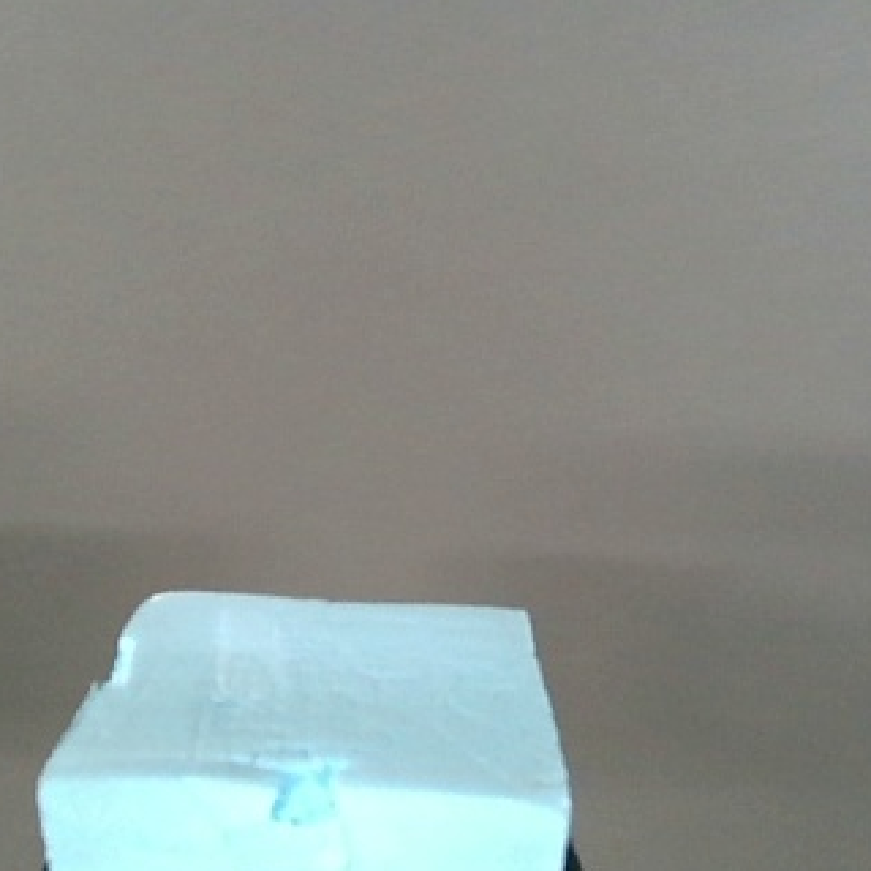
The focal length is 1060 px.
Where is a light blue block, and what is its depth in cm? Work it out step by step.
Pixel: (303, 801)
Endpoints: (50, 868), (562, 868)
Span in the image = 562 - 50 = 512 px
Physical span ≈ 6.0 cm
Depth = focal length × physical span / span in the image = 1060 × 6.0 / 512 = 12.4 cm
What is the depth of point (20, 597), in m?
0.334
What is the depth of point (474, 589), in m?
0.342
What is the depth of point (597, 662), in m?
0.352
